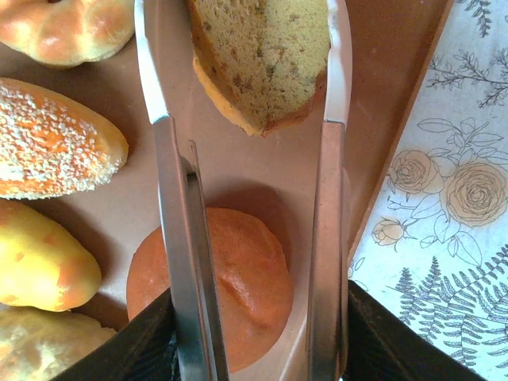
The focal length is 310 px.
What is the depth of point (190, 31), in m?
0.120
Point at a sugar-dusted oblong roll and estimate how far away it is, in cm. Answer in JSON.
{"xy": [60, 148], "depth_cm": 15.4}
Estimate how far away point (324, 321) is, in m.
0.075
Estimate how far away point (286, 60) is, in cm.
12.1
